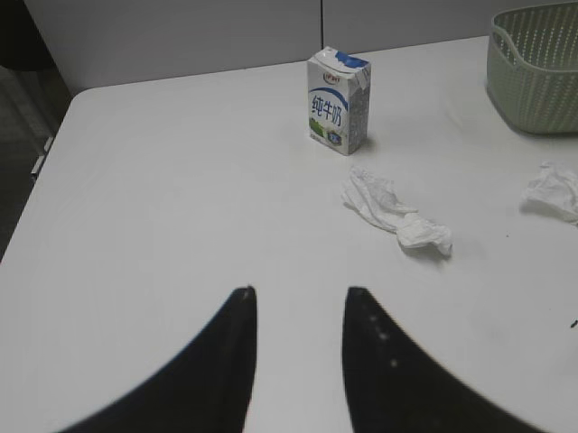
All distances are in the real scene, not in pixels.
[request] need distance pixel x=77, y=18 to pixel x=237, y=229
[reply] Straight-line distance, pixel x=77, y=18 to pixel x=237, y=229: 0.388 m.
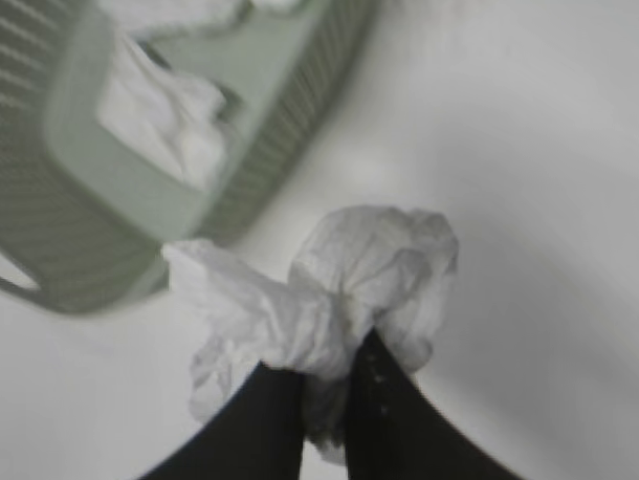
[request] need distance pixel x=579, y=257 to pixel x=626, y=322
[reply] Straight-line distance, pixel x=579, y=257 to pixel x=626, y=322: 0.033 m.
